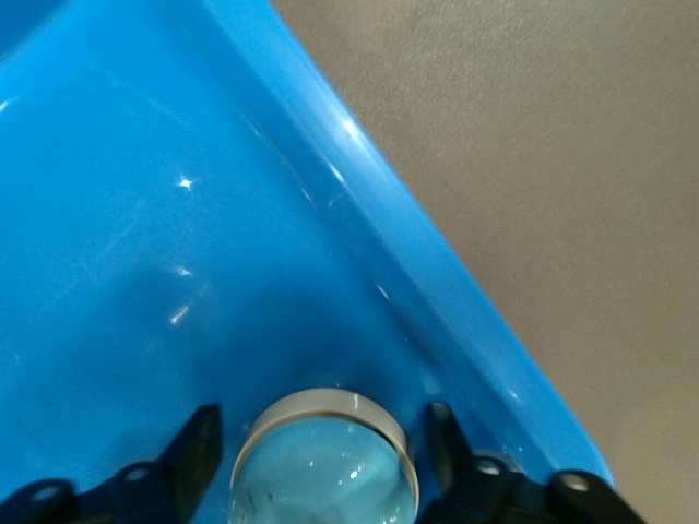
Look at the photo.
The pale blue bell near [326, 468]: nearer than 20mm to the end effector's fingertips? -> No
